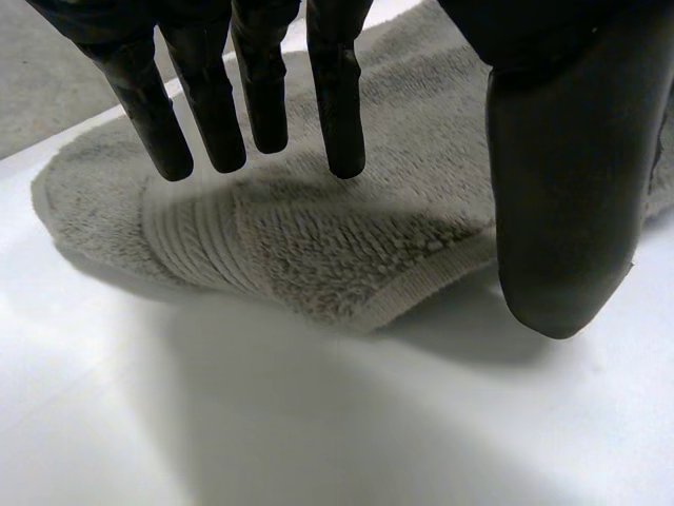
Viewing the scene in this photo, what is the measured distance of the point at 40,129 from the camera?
547 millimetres

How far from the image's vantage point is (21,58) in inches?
20.25

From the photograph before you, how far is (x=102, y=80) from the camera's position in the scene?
578mm

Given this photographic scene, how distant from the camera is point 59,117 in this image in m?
0.56

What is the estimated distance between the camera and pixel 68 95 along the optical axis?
55.7cm

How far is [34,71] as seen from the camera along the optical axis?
52.6 cm

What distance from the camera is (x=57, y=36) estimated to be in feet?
1.75

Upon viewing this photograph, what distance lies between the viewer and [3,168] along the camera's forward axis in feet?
1.57
